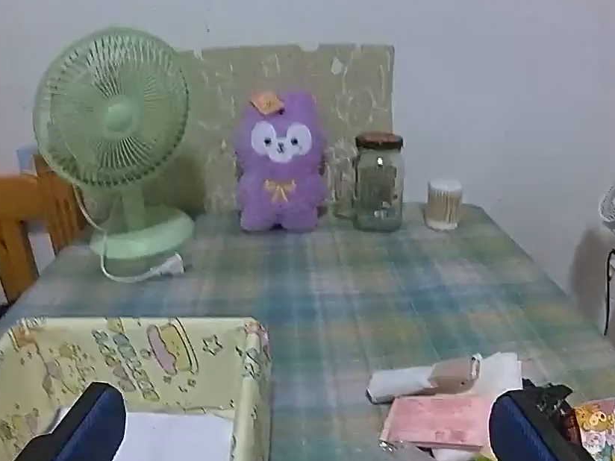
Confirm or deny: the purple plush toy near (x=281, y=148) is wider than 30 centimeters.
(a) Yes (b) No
b
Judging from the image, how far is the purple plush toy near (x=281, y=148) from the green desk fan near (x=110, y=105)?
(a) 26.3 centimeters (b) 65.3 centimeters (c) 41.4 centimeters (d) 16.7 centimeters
a
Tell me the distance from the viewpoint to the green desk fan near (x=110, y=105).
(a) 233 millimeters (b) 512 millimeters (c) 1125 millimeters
b
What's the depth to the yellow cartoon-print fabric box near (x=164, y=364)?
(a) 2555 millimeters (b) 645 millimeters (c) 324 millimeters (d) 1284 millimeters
c
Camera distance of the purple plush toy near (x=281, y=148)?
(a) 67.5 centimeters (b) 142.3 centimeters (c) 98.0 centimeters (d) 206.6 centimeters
a
